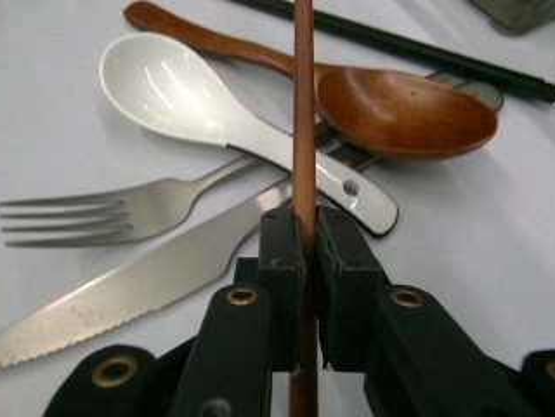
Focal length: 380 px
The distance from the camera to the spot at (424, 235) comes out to 140mm.
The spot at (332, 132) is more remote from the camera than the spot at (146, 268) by 24mm.
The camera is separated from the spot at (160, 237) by 139mm.
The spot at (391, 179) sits 151mm from the camera.
